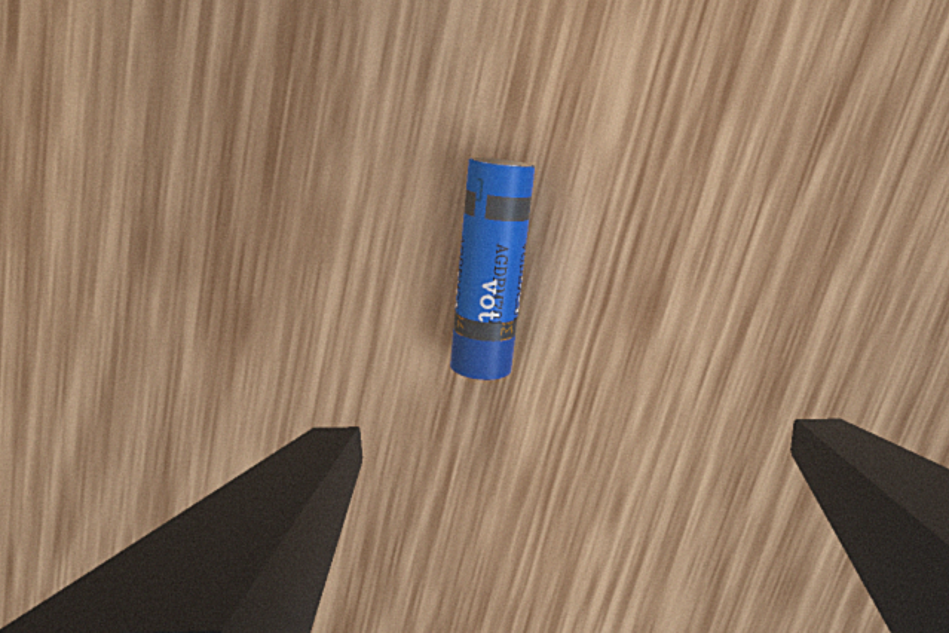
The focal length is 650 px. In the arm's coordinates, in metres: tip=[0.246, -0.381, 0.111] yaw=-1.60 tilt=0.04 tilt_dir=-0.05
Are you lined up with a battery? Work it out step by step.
Battery: pixel (490, 266)
Where the gripper would land: (547, 276)
Error right in the picture ≈ -0.018 m
Error up in the picture ≈ 0.008 m
Picture right, in the arm's axes = (cos(yaw), sin(yaw)) = (cos(-1.60), sin(-1.60)) = (-0.029, -1.000)
Picture up, in the arm's axes = (-sin(yaw), cos(yaw)) = (1.000, -0.029)
Move = error right × picture right + error up × picture up = -0.018 × (-0.029, -1.000) + 0.008 × (1.000, -0.029) = (0.009, 0.018) m
Goal = tip + move = (0.246, -0.381) + (0.009, 0.018) = (0.255, -0.363) m
Length of the move = √(0.009² + 0.018²) = 0.02012 m
Lined up (within 0.02 m)? 0.02012 ≥ 0.02, so no
